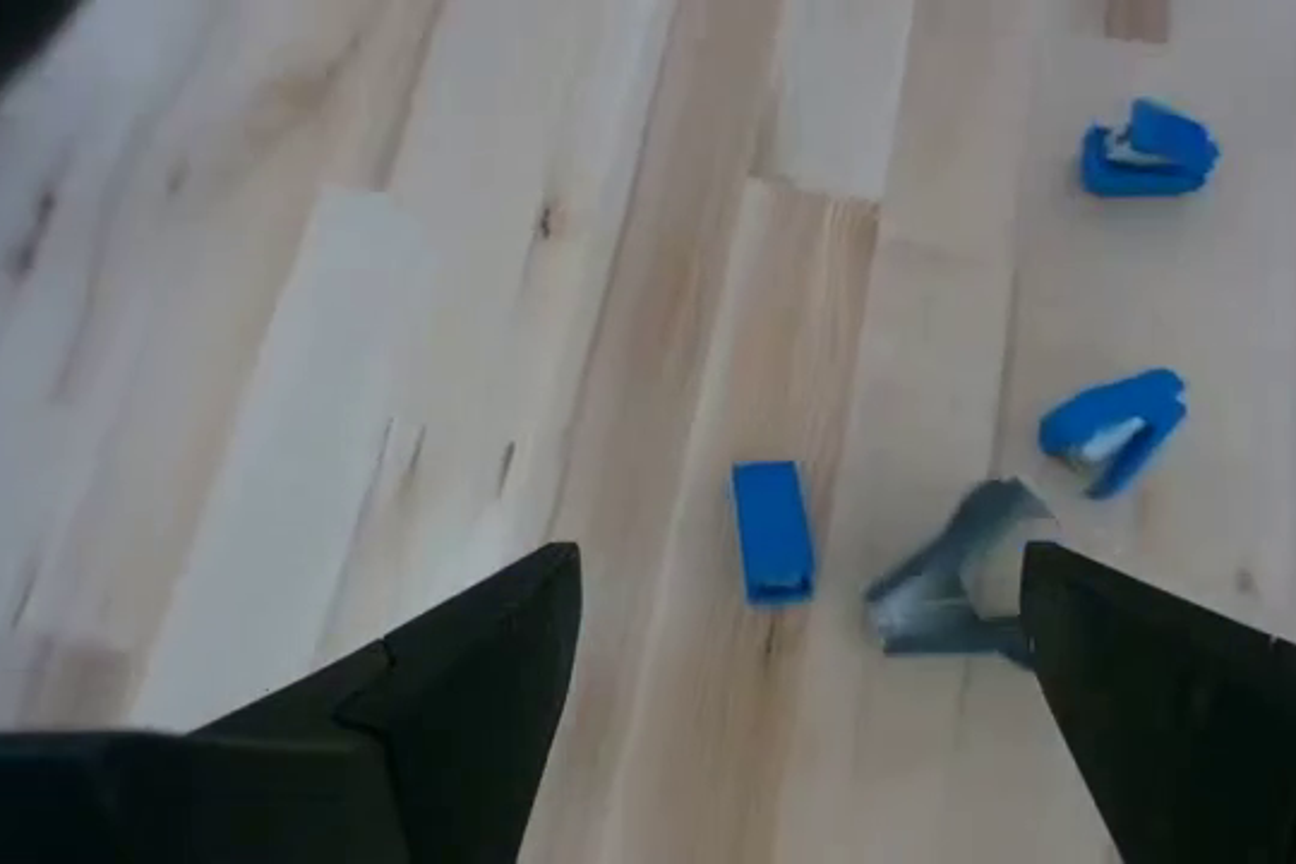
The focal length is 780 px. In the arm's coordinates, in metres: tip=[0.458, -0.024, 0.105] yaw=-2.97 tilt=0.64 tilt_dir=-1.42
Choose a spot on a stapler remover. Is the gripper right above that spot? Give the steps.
Stapler remover: pixel (949, 574)
Where the gripper would land: (768, 624)
Gap right in the picture ~ 0.047 m
Gap up in the picture ~ 0.011 m
Picture right, in the arm's axes = (cos(yaw), sin(yaw)) = (cos(-2.97), sin(-2.97)) = (-0.985, -0.171)
Picture up, in the arm's axes = (-sin(yaw), cos(yaw)) = (0.171, -0.985)
Move = gap right * picture right + gap up * picture up = 0.047 * (-0.985, -0.171) + 0.011 * (0.171, -0.985) = (-0.044, -0.019) m
Target = tip + move = (0.458, -0.024) + (-0.044, -0.019) = (0.414, -0.043) m
Length of the move = sqrt((-0.044)**2 + (-0.019)**2) = 0.048 m
Lined up (within 0.02 m)? 0.048 >= 0.02, so no
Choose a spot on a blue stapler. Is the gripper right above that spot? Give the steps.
Blue stapler: pixel (771, 529)
Where the gripper would land: (768, 624)
Gap right in the picture ~ 0.000 m
Gap up in the picture ~ 0.022 m
Picture right, in the arm's axes = (cos(yaw), sin(yaw)) = (cos(-2.97), sin(-2.97)) = (-0.985, -0.171)
Picture up, in the arm's axes = (-sin(yaw), cos(yaw)) = (0.171, -0.985)
Move = gap right * picture right + gap up * picture up = 0.000 * (-0.985, -0.171) + 0.022 * (0.171, -0.985) = (0.004, -0.022) m
Target = tip + move = (0.458, -0.024) + (0.004, -0.022) = (0.462, -0.046) m
Length of the move = sqrt(0.004**2 + (-0.022)**2) = 0.022 m
Lined up (within 0.02 m)? 0.022 >= 0.02, so no
